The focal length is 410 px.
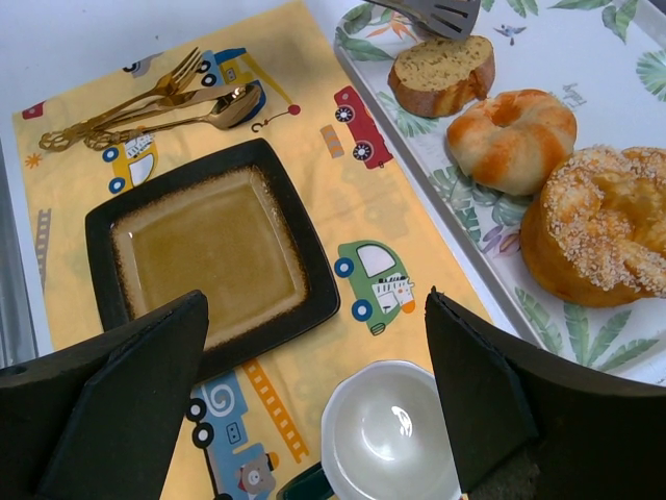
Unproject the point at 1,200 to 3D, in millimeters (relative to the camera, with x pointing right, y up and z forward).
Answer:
(-354, 59, 430)

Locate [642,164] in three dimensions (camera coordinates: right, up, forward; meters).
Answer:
(0.221, 0.066, 0.288)

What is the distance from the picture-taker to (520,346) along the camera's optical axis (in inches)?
3.74

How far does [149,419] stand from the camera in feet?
0.330

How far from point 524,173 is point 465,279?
0.336 feet

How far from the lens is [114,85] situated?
47.1 centimetres

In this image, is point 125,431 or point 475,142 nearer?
point 125,431

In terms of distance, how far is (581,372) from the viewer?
7.9 centimetres

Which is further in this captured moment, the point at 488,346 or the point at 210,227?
the point at 210,227

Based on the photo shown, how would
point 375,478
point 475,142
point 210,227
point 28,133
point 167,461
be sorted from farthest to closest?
point 28,133 → point 210,227 → point 475,142 → point 375,478 → point 167,461

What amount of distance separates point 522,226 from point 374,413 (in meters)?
0.203

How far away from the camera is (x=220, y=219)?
0.390 meters

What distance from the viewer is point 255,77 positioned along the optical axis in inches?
17.94

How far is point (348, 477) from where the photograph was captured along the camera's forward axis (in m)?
0.218

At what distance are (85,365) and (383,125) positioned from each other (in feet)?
1.267

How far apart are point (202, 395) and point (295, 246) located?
0.149 m

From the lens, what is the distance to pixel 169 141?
0.436 m

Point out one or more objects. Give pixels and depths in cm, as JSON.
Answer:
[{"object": "cup", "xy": [390, 432], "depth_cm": 31.2}, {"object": "slice", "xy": [442, 73], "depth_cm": 40.2}]
